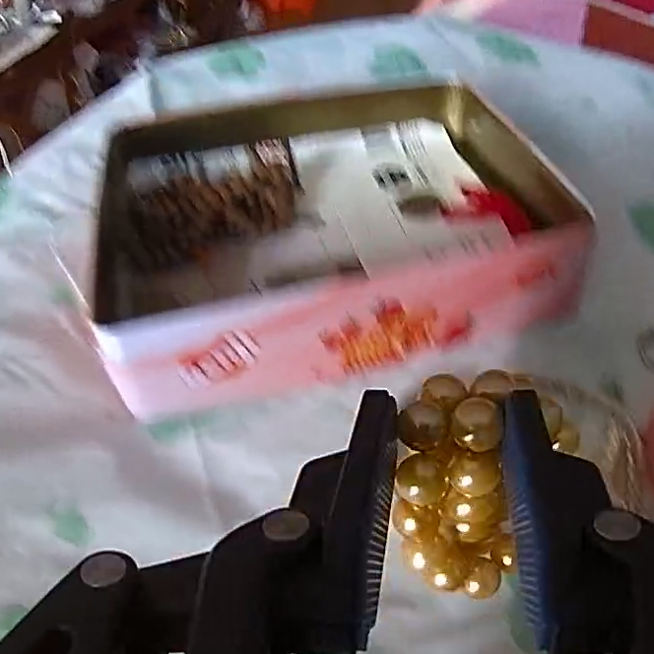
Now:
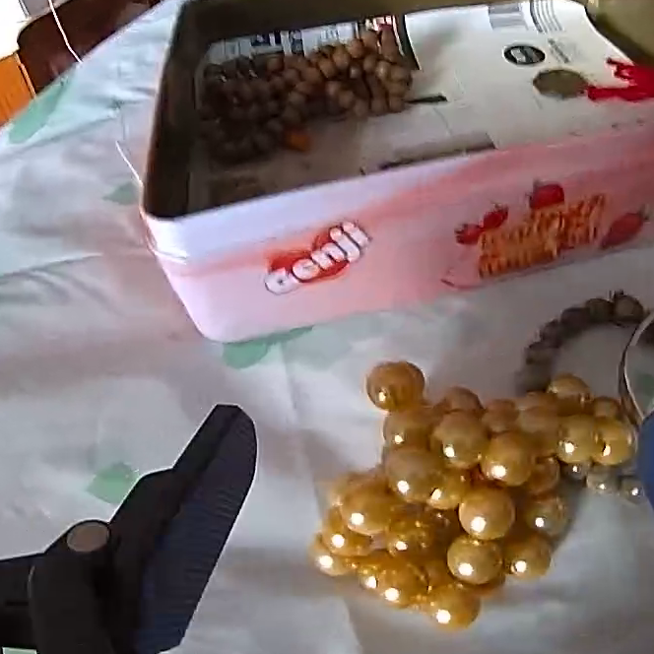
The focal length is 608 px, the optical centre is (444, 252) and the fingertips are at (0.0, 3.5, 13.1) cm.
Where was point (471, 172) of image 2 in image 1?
[328, 297]
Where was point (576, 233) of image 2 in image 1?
[417, 338]
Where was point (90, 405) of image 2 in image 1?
[47, 468]
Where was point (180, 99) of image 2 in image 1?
[109, 220]
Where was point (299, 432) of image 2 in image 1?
[208, 488]
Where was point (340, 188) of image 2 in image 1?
[234, 304]
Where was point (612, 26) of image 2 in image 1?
[470, 146]
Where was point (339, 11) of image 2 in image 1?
[237, 135]
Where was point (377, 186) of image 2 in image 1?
[262, 304]
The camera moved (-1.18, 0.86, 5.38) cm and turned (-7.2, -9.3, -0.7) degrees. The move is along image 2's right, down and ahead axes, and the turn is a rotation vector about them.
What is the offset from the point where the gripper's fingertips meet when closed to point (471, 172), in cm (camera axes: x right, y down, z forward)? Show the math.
In image 1: (328, 297)
Lens distortion: small
Without the rotation = (328, 297) rotated by (7.2, 9.3, 0.7) degrees = (428, 219)
Disparity in y = 219 - 172 = 47 px
Pixels from centre = 219 - 252 = -33 px
Depth = (focal length * move down - pixels from centre * move ahead) / disparity = (608 * 0.86 - (-33) * 5.38) / 47 = (522.88 - (-177.54)) / 47 = 700.42 / 47 = 14.9 cm
Right of the camera = (x - centre x) * depth / focal length = (471 - 444) * 14.9 / 608 = 0.7 cm
Down from the camera = (y - centre y) * depth / focal length = (172 - 252) * 14.9 / 608 = -2.0 cm
From the fingertips = (right, down, depth) - fingertips = (0.7, -2.0, 14.9) - (0.0, 3.5, 13.1) = (0.7, -5.5, 1.8) cm
Between the fingers? no
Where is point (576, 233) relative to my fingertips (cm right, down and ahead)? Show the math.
In image 1: (417, 338)
Lens distortion: small
Without the rotation = (417, 338) rotated by (7.2, 9.3, 0.7) degrees = (515, 261)
Disparity in x = 515 - 576 = -61 px
Pixels from centre = 515 - 444 = 71 px
Depth = (focal length * move right - pixels from centre * move ahead) / disparity = (608 * (-1.18) - 71 * 5.38) / (-61) = (-717.44 - 381.98) / (-61) = -1099.42 / (-61) = 18.0 cm
Right of the camera = (x - centre x) * depth / focal length = (576 - 444) * 18.0 / 608 = 3.9 cm
Down from the camera = (y - centre y) * depth / focal length = (233 - 252) * 18.0 / 608 = -0.6 cm
From the fingertips = (right, down, depth) - fingertips = (3.9, -0.6, 18.0) - (0.0, 3.5, 13.1) = (3.9, -4.1, 4.9) cm
Between the fingers? no
